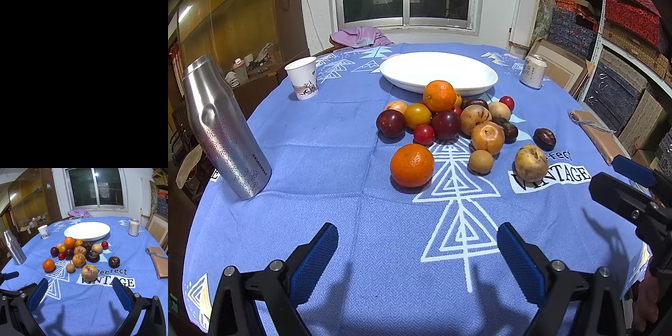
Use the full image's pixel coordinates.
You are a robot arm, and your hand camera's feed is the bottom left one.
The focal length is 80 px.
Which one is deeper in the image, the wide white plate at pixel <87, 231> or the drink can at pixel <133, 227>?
The wide white plate is more distant.
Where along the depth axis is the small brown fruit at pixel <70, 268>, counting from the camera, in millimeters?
Roughly 237 millimeters.
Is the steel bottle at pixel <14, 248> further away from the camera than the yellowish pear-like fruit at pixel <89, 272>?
Yes.
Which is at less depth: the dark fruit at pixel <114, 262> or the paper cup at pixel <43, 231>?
Going with the dark fruit.
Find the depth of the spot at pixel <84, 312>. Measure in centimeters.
It's 13.9 centimeters away.
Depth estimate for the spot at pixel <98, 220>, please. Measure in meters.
The camera is 0.637 meters from the spot at pixel <98, 220>.
